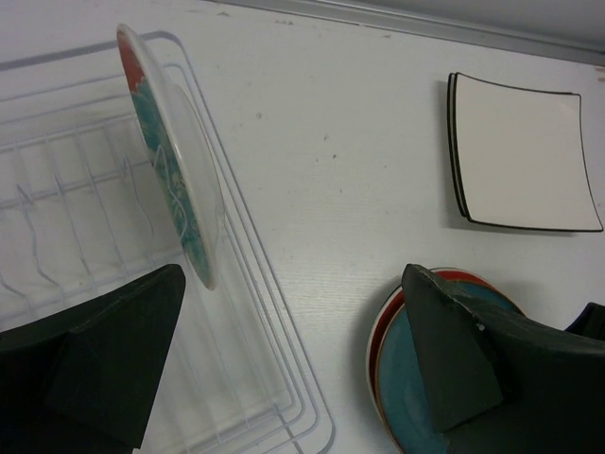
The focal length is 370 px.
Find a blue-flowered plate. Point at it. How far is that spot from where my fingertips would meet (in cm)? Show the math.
Where the fingertips would meet: pixel (290, 272), depth ≈ 14.9 cm
Blue-flowered plate: pixel (175, 137), depth ≈ 20.7 cm
Ahead = object depth - fingertip depth = 20.7 - 14.9 = 5.8 cm
Right of the fingertips ≈ -6.7 cm
Down from the fingertips ≈ -7.0 cm
Total distance = √(ahead² + right² + down²) = √(5.8² + (-6.7)² + (-7.0)²) = 11.3 cm
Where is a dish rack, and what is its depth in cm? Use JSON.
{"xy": [87, 227], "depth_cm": 38.8}
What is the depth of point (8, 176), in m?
0.382
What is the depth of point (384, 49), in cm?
52.3
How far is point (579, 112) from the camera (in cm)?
54.5
